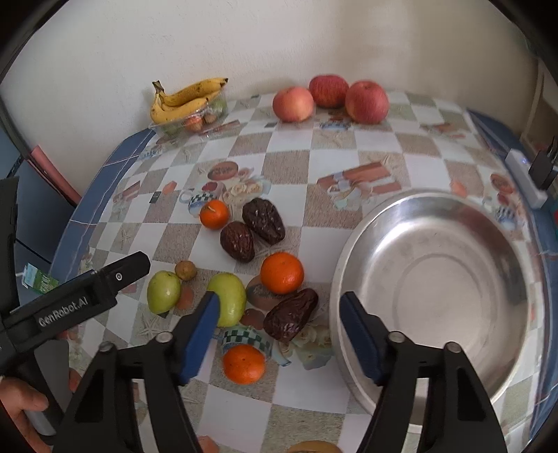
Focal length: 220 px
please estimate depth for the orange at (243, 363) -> 15.1 centimetres
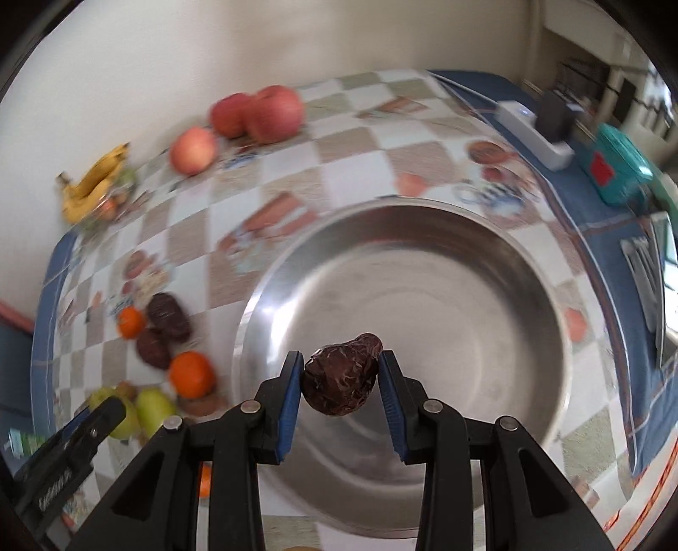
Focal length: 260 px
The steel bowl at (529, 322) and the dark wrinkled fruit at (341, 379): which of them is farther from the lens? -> The steel bowl
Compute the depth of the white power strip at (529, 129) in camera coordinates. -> 21.0 centimetres
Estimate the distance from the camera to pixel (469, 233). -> 17.6 centimetres
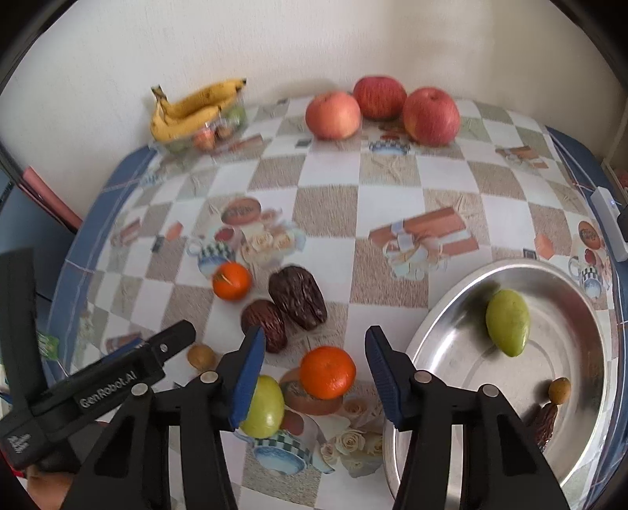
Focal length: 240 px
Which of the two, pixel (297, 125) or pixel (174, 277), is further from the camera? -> Pixel (297, 125)
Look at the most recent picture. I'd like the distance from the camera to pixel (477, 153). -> 23.3 centimetres
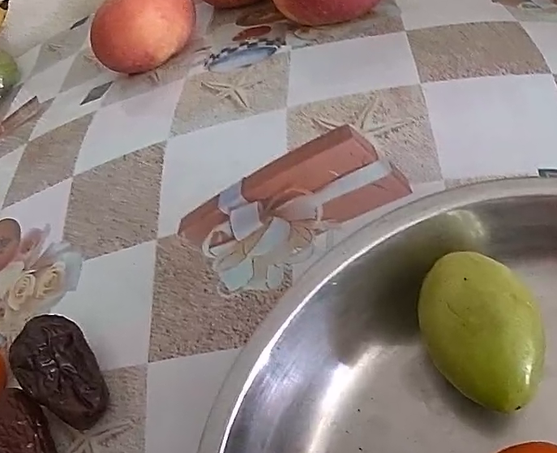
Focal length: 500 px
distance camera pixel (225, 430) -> 14.2 centimetres
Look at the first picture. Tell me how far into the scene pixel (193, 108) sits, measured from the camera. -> 36.6 centimetres
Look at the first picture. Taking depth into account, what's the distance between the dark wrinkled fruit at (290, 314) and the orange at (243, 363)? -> 5.7 centimetres
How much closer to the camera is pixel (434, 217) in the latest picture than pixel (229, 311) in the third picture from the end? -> 5.2 centimetres
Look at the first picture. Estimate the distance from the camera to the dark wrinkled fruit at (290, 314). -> 16.5 centimetres
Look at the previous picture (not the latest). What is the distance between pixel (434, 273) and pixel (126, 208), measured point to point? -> 51.4 centimetres
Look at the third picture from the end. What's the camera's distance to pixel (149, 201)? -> 31.2 centimetres
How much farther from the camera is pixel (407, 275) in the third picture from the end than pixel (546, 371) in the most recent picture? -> 4.6 centimetres
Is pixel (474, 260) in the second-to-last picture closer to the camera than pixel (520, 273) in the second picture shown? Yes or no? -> No
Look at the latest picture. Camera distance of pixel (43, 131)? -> 34.2 centimetres
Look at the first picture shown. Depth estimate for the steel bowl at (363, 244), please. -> 18.5 centimetres
